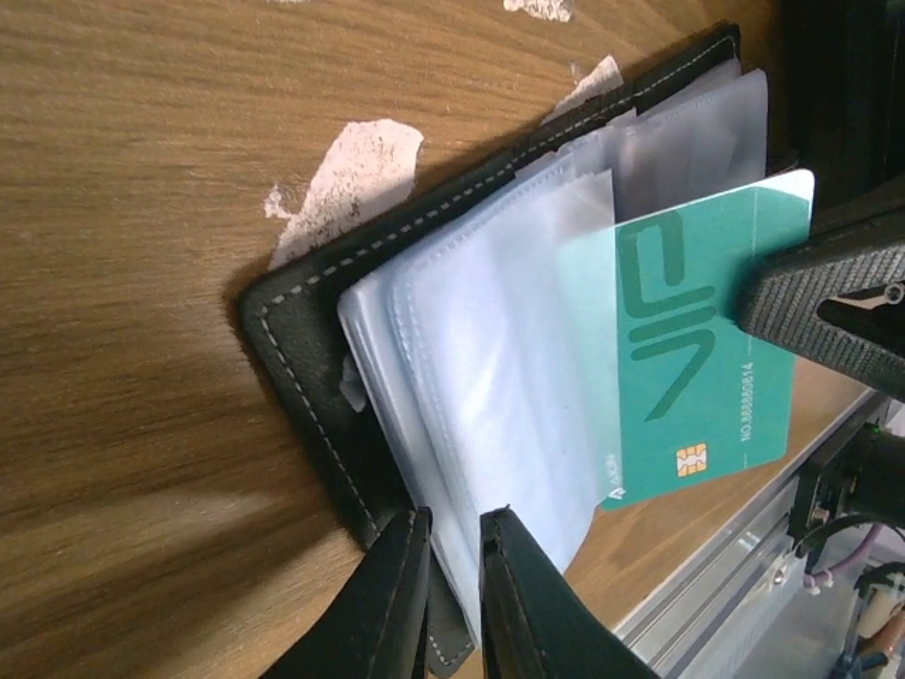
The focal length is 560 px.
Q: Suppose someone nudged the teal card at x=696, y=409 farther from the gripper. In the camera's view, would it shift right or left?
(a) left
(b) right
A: b
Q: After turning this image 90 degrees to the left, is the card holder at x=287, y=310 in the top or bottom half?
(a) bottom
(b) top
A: a
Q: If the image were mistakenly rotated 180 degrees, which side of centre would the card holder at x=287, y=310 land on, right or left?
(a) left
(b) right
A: b
